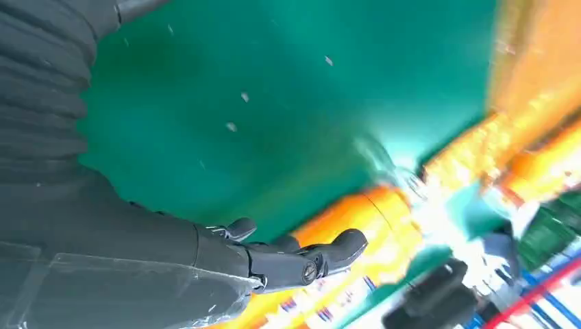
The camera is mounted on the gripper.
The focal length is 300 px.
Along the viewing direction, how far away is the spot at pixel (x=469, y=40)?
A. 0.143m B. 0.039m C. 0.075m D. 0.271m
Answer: D
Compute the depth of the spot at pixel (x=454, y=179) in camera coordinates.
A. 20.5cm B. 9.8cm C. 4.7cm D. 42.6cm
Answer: D
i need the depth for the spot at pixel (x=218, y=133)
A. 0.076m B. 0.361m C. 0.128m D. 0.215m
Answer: D
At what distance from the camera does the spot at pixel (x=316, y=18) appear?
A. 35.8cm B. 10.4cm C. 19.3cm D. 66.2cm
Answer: C
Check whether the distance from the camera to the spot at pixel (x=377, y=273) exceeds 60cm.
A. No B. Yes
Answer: A
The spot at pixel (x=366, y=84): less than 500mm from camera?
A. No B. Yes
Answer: B
